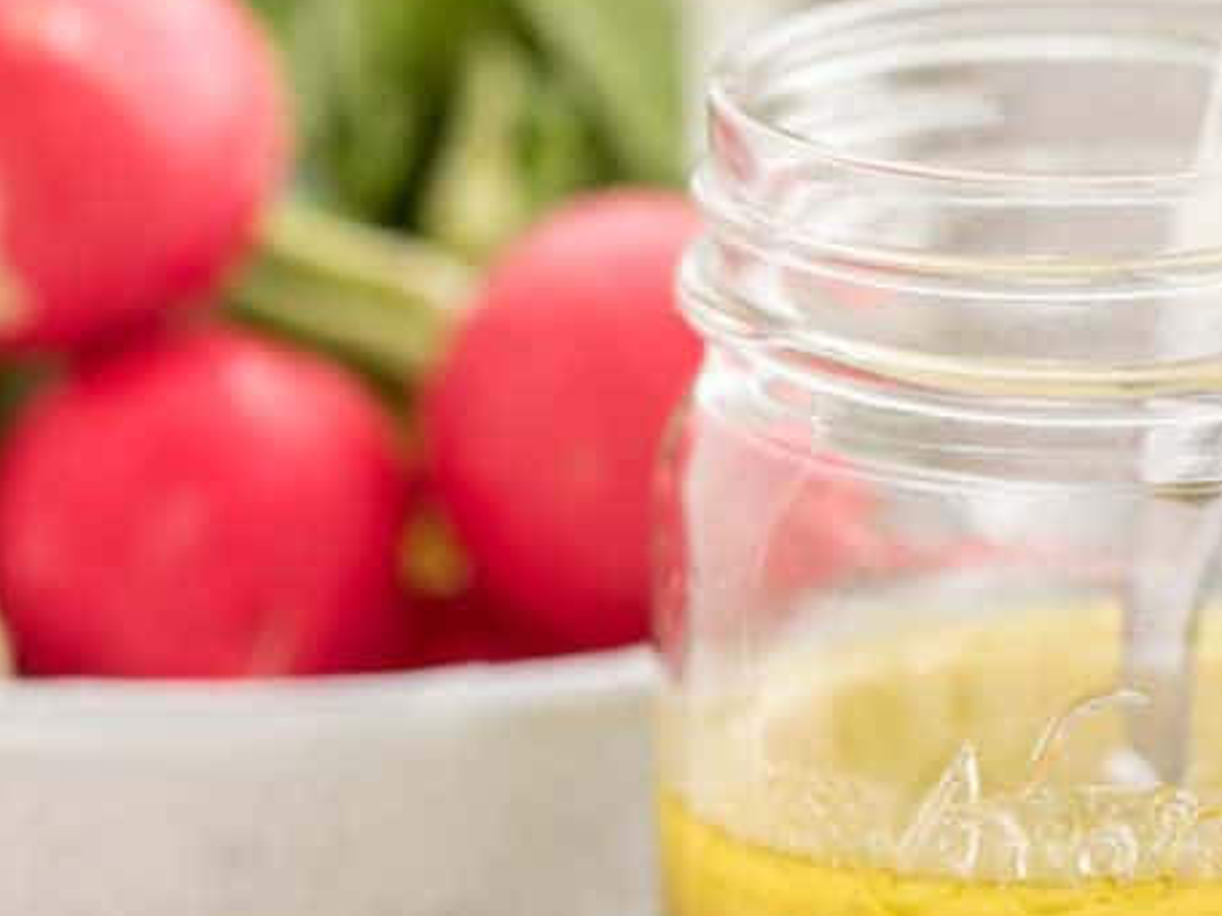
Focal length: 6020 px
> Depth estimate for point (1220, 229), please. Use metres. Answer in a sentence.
Seen from the camera, point (1220, 229) lies at a depth of 0.493 m.
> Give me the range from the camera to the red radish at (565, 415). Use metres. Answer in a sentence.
In camera coordinates, the red radish at (565, 415) has a depth of 0.580 m.
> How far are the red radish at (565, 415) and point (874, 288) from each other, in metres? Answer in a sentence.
The distance of the red radish at (565, 415) from point (874, 288) is about 0.095 m.
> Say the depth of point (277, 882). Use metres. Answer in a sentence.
The distance between the camera and point (277, 882) comes out to 0.558 m.
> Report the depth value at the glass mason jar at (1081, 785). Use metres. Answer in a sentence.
The depth of the glass mason jar at (1081, 785) is 0.491 m.
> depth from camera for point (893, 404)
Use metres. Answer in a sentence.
In this image, the depth of point (893, 404) is roughly 0.494 m.
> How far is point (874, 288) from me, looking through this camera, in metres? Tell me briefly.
From the lens, point (874, 288) is about 0.491 m away.
